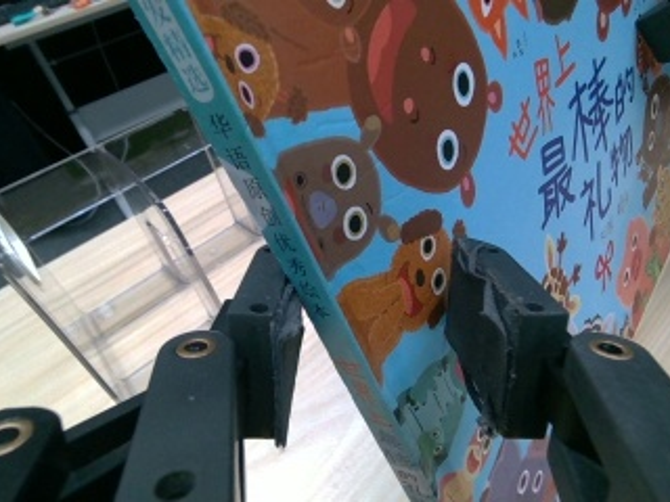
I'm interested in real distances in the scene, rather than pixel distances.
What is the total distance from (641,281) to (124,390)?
31.1 cm

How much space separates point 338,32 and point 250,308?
48mm

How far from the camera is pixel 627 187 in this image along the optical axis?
8.26 inches

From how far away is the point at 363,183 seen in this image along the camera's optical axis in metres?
0.081

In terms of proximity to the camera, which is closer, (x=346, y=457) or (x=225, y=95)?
(x=225, y=95)

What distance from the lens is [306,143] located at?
73 mm

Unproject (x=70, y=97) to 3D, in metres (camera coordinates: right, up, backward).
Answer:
(-1.067, 0.620, -1.828)

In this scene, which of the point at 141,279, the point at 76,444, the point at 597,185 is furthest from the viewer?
the point at 141,279

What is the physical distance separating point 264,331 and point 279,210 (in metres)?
0.019

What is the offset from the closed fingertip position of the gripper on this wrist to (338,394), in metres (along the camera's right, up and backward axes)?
(-0.009, -0.079, -0.161)

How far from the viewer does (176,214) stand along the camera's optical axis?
1.591 ft

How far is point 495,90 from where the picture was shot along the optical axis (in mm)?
110

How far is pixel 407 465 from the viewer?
4.07 inches

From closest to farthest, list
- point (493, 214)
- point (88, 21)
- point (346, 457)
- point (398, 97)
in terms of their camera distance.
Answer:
point (398, 97) < point (493, 214) < point (346, 457) < point (88, 21)

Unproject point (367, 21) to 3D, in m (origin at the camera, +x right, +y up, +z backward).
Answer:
(0.006, 0.041, -0.081)

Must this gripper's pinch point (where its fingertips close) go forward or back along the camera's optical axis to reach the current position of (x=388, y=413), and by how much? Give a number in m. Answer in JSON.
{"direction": "back", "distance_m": 0.021}

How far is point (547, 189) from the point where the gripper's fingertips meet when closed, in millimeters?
76

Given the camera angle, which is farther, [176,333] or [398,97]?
[176,333]

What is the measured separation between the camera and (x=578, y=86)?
0.530 feet

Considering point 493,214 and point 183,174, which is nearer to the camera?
point 493,214

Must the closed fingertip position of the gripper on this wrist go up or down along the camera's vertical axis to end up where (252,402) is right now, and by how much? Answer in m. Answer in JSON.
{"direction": "down", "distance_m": 0.017}

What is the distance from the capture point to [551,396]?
0.234ft

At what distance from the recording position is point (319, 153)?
2.94 inches

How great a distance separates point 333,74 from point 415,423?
7.2 cm

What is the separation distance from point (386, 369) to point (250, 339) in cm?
3.1

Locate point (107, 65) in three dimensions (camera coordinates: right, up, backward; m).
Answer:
(-0.945, 0.771, -1.888)

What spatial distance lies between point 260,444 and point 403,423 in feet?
0.624
